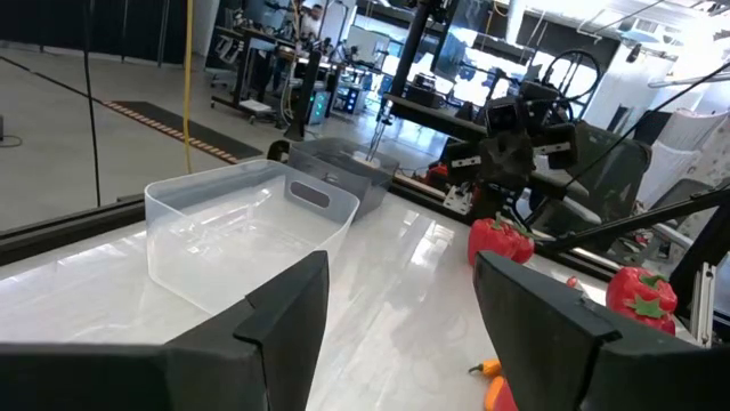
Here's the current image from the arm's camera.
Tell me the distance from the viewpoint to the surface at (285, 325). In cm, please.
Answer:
6.9
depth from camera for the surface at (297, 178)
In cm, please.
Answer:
50.5
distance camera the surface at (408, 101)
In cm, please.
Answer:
150.3
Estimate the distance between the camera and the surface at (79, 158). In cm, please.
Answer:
224.4
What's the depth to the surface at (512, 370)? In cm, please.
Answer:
8.6
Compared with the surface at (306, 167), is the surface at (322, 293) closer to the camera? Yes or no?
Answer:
yes
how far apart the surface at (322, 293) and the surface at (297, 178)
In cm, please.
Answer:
42.4
